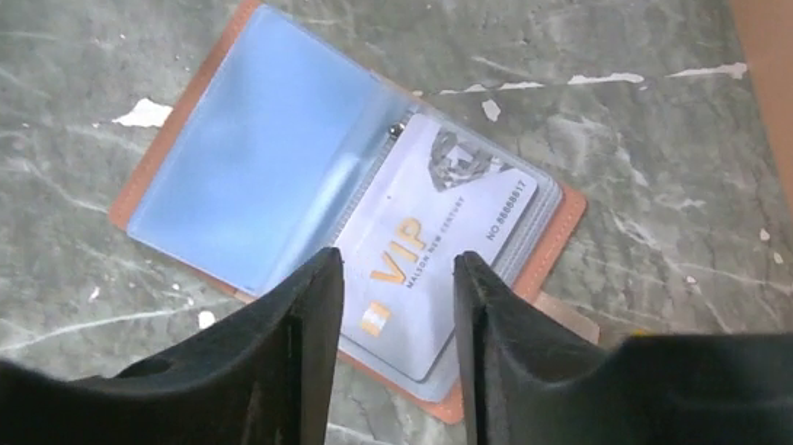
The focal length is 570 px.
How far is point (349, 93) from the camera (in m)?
0.218
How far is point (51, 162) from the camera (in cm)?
23.0
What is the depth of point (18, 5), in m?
0.235
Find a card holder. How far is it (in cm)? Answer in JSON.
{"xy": [271, 165], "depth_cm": 21.0}
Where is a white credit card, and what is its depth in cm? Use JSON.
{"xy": [443, 198], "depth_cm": 21.3}
